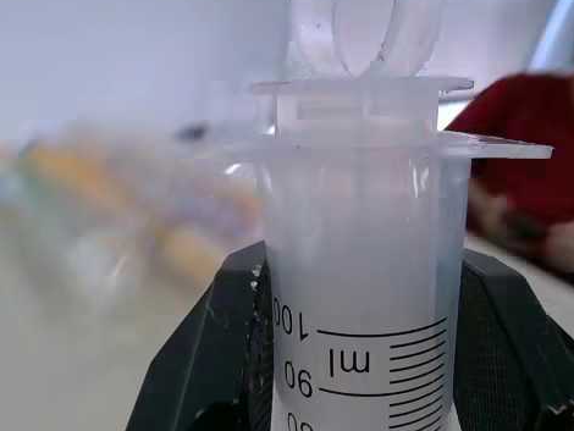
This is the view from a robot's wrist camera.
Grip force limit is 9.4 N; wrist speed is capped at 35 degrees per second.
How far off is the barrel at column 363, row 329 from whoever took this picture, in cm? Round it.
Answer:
approximately 8 centimeters
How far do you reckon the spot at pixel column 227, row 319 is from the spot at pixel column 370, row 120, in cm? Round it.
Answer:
approximately 4 centimeters
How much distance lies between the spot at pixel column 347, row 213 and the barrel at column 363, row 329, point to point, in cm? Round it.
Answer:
approximately 2 centimeters
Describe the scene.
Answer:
A translucent plastic syringe with black markings is held between two dark gripper fingers. Behind it, a blurry pile of colourful items sits on a pale surface to the left. A person in red is partly visible on the right.
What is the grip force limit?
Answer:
9.4 N
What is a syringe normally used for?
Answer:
Measuring and dispensing liquids
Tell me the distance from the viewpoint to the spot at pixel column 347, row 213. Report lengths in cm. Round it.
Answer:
approximately 8 centimeters
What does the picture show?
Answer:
A close-up of a robot or hand-held gripper holding a large translucent syringe, with a blurry background.
